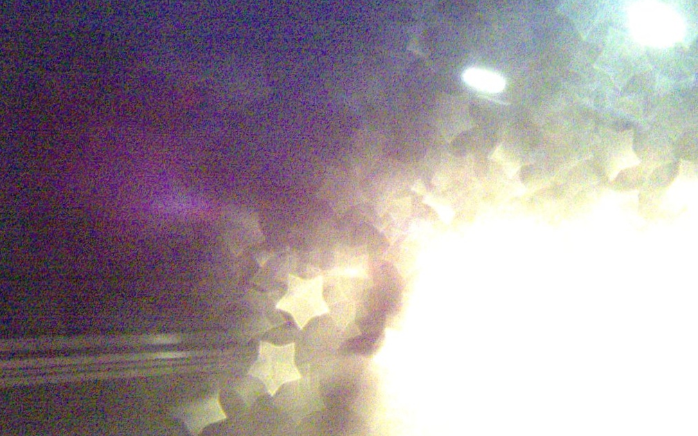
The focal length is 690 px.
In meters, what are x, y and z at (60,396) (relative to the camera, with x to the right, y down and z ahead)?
(-3.30, 2.01, 8.25)

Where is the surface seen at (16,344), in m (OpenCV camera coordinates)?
(-3.72, 1.41, 8.20)

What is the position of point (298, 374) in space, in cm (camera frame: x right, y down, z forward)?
(-74, 224, 1017)

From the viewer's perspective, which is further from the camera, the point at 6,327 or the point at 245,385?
the point at 245,385

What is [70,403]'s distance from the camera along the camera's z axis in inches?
327

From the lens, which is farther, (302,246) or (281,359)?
(302,246)

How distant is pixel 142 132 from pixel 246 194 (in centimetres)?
224

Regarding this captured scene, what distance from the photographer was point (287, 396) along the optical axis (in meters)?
9.31

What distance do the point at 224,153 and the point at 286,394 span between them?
5732 millimetres

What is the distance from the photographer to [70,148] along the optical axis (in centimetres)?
1338

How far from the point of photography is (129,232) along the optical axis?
12233 millimetres

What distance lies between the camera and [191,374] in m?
9.13

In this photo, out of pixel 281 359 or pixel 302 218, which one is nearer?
pixel 281 359

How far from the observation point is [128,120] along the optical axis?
12.8 m

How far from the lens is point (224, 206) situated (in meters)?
14.2

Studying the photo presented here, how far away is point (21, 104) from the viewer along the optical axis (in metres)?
13.3

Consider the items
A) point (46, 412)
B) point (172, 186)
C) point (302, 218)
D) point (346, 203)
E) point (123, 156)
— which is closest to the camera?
point (46, 412)

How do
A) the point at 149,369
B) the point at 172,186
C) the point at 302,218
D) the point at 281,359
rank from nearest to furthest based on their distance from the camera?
the point at 149,369
the point at 281,359
the point at 172,186
the point at 302,218

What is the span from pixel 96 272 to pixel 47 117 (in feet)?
8.99

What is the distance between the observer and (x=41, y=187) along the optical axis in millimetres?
11651

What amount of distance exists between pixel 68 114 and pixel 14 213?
83.5 inches

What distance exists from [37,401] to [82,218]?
466cm

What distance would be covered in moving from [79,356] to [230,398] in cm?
188
